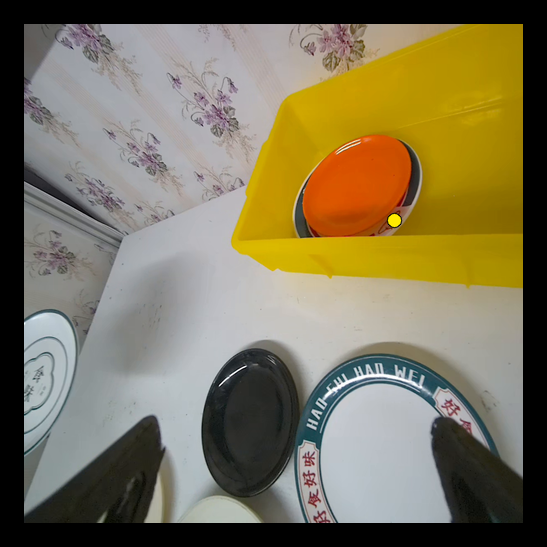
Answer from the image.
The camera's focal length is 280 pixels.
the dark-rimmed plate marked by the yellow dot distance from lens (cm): 32.9
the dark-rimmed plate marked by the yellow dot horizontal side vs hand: right
